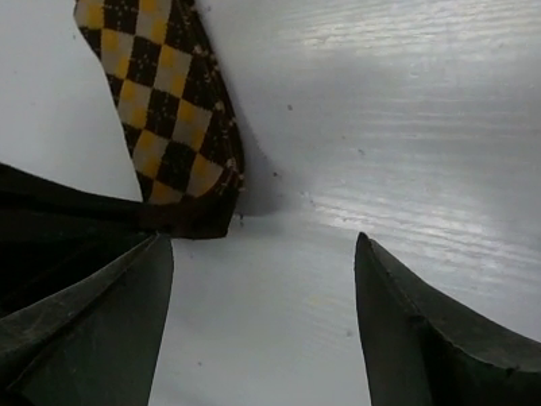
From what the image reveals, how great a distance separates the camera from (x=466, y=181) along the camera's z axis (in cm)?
18.7

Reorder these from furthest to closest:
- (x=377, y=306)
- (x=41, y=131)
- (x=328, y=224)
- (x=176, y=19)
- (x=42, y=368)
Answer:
(x=41, y=131)
(x=176, y=19)
(x=328, y=224)
(x=377, y=306)
(x=42, y=368)

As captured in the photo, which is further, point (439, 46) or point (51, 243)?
point (51, 243)

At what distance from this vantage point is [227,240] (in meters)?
0.274

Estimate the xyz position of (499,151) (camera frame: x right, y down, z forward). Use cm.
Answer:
(7.8, -1.7, 17.7)

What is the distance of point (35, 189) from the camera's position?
232mm

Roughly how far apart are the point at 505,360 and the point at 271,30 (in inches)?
7.61

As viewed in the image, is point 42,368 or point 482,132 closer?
point 42,368

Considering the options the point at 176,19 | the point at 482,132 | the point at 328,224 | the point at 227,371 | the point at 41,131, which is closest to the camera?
the point at 482,132

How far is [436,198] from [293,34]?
92mm

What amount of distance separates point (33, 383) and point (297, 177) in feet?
0.578

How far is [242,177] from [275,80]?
4.9 centimetres

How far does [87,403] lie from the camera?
8.7 centimetres

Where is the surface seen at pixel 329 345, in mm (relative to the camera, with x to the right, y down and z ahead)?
(27, 65, 242)

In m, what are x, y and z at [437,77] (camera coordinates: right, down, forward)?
(0.060, -0.045, 0.186)

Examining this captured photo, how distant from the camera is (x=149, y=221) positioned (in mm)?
256

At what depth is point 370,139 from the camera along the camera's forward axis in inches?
8.23

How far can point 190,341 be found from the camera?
1.018 ft

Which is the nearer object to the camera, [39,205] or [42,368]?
[42,368]

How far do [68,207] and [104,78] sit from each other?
0.113m

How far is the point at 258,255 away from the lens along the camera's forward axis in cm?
26.2

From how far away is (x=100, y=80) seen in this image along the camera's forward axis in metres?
0.323

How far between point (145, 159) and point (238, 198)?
6.2 centimetres
